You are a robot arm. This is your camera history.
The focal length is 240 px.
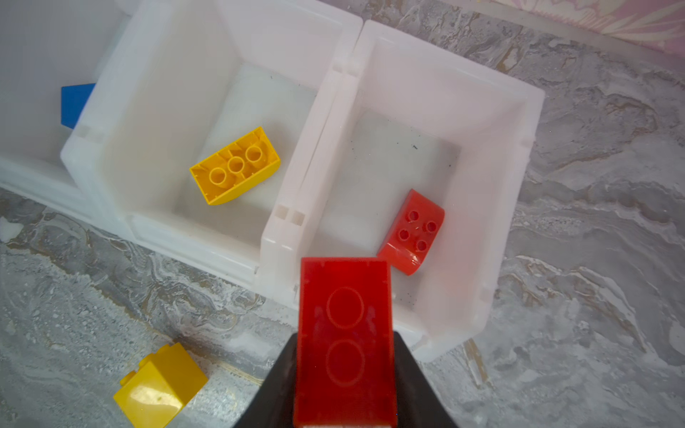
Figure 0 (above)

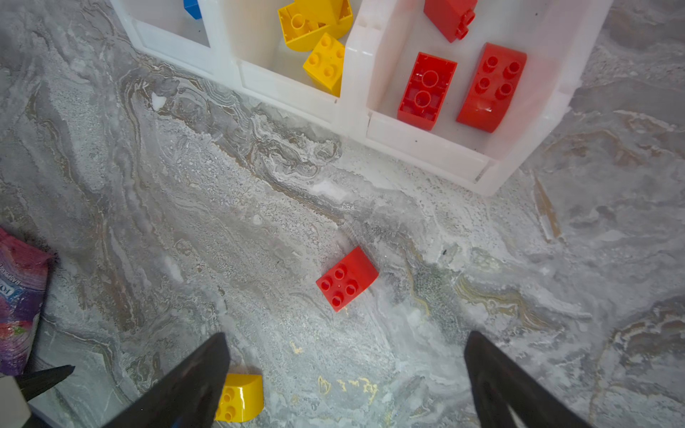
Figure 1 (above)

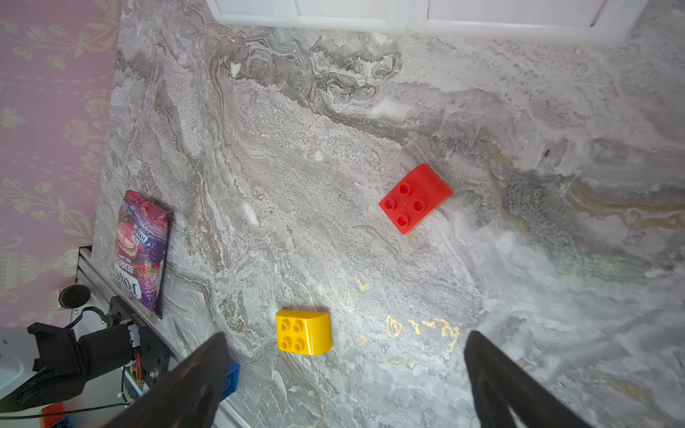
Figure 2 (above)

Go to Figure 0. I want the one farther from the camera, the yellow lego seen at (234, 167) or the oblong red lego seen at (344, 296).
The yellow lego is deeper.
